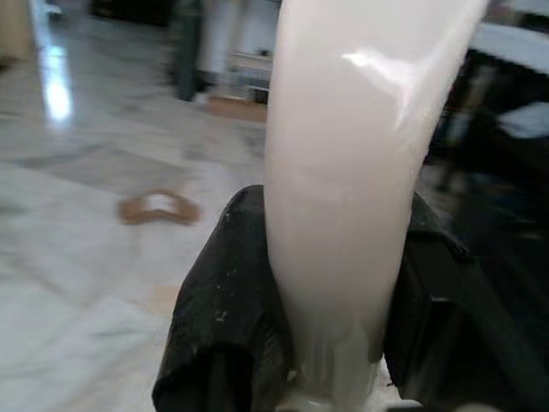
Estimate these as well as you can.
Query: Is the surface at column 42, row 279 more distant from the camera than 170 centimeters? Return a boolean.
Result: false
